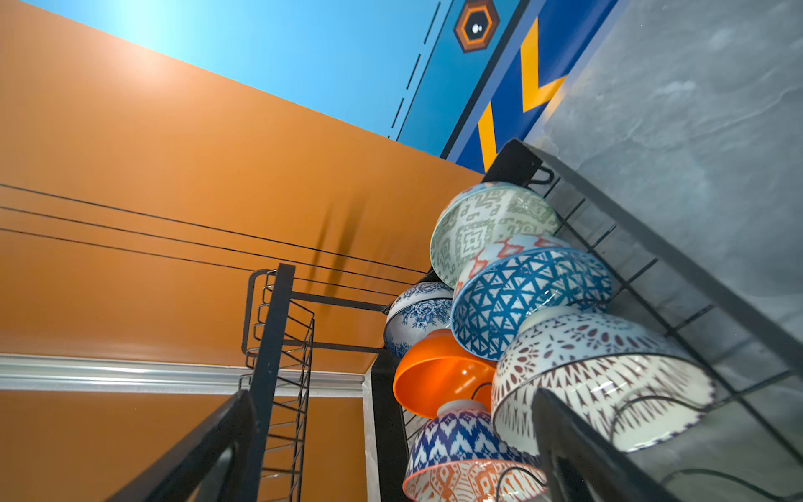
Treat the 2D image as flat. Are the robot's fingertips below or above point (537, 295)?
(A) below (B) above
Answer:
A
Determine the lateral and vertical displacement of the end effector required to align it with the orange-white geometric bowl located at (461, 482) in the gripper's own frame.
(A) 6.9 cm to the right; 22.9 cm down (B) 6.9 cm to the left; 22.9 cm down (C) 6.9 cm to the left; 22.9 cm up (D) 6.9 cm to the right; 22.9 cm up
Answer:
A
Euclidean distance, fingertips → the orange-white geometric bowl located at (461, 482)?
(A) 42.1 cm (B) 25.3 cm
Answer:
B
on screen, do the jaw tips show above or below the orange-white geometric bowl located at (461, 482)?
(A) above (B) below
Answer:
A
